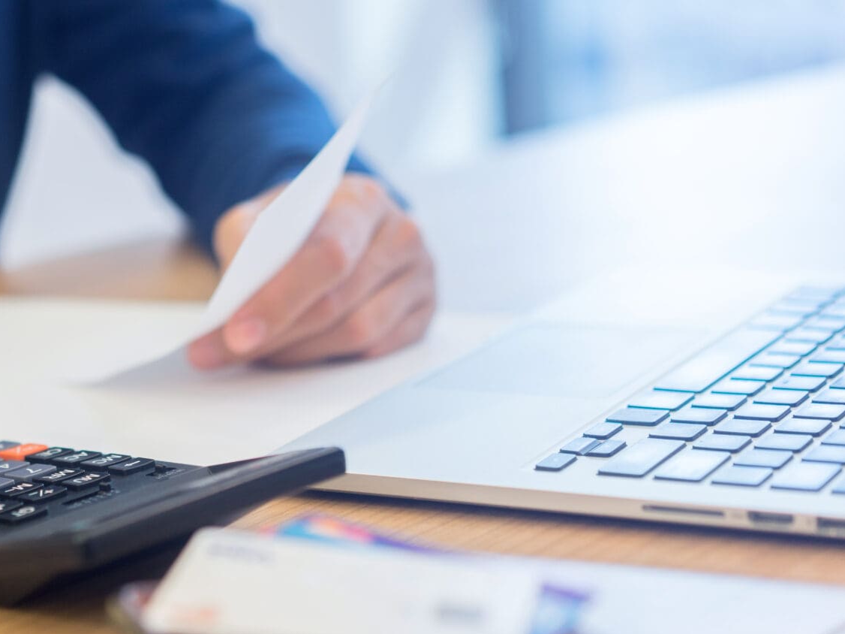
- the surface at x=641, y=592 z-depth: 0.535 meters
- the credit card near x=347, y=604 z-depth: 0.452 meters
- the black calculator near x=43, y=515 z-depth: 0.574 meters
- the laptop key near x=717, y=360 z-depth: 0.674 meters
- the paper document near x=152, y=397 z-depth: 0.748 meters
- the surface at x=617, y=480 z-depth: 0.579 meters
